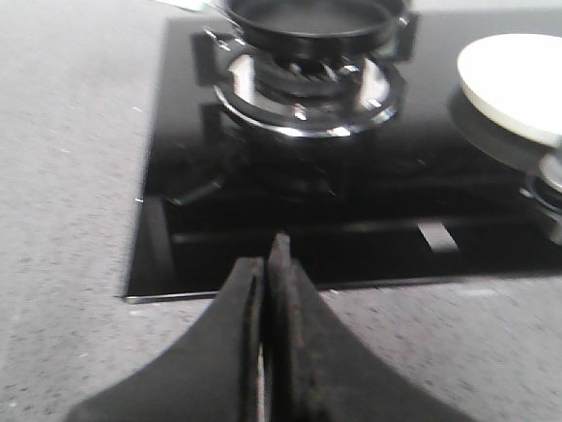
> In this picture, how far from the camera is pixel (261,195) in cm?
34.9 centimeters
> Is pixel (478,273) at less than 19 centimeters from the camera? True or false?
false
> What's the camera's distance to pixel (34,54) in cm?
51.2 centimeters
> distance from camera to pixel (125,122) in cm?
42.1 centimeters
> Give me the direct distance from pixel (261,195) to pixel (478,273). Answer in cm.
15.3 centimeters
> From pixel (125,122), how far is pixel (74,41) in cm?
19.1 centimeters
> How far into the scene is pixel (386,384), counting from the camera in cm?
7.0 centimeters
